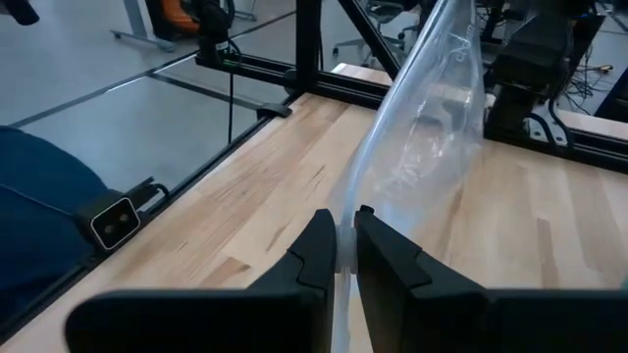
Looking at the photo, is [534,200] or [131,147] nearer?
[534,200]

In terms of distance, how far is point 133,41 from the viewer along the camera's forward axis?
2.866 meters

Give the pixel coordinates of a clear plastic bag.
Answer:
(422,138)

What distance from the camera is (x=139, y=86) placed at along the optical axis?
218.2 cm

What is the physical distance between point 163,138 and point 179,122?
171 mm

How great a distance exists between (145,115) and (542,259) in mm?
2053

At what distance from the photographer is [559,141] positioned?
483 millimetres

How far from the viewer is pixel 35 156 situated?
477mm

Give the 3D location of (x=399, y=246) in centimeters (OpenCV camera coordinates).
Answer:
(2.1, 1.8, 7.7)

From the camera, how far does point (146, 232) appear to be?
0.352m

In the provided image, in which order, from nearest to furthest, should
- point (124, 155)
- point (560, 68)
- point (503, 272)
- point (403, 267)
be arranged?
point (403, 267) → point (503, 272) → point (560, 68) → point (124, 155)

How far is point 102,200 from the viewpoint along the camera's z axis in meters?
0.315

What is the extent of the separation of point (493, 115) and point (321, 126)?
0.281 meters

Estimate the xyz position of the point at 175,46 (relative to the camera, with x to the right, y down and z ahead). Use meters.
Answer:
(-1.193, -1.106, 2.737)

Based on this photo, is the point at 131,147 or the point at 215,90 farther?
the point at 215,90

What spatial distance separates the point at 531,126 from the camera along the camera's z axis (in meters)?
0.508

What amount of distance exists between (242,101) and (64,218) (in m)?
1.704

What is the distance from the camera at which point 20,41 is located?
2.755m
